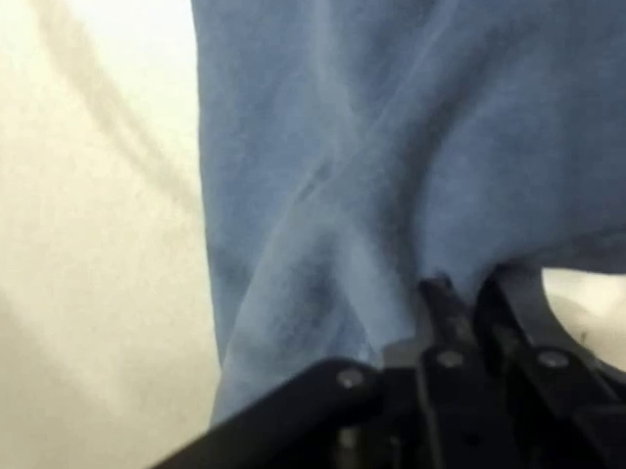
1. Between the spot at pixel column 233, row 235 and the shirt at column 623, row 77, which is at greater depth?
spot at pixel column 233, row 235
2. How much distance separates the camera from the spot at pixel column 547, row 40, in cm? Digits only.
18
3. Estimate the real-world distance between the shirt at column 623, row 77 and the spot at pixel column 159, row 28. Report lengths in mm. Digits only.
148
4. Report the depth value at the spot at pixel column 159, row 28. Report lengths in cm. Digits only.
24
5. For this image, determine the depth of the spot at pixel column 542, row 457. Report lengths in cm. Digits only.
11
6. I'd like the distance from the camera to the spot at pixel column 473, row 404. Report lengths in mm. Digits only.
107
